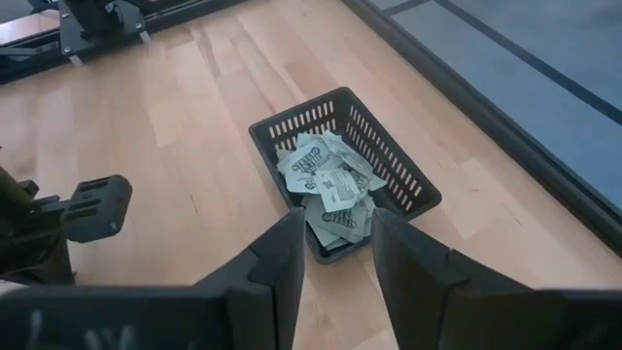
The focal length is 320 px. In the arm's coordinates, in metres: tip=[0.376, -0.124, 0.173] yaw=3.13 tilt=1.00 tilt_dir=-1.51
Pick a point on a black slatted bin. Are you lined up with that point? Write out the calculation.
Black slatted bin: at (335, 112)
Spot straight below the gripper: (346, 330)
Gap right in the image ≈ 0.002 m
Gap up in the image ≈ 0.207 m
Image right, in the arm's axes = (cos(yaw), sin(yaw)) = (cos(3.13), sin(3.13)) = (-1.000, 0.012)
Image up, in the arm's axes = (-sin(yaw), cos(yaw)) = (-0.012, -1.000)
Move = gap right × image right + gap up × image up = 0.002 × (-1.000, 0.012) + 0.207 × (-0.012, -1.000) = (-0.004, -0.207) m
Goal = tip + move = (0.376, -0.124) + (-0.004, -0.207) = (0.372, -0.331) m
Distance to move = √((-0.004)² + (-0.207)²) = 0.207 m
Lined up (within 0.02 m)? 0.207 ≥ 0.02, so no
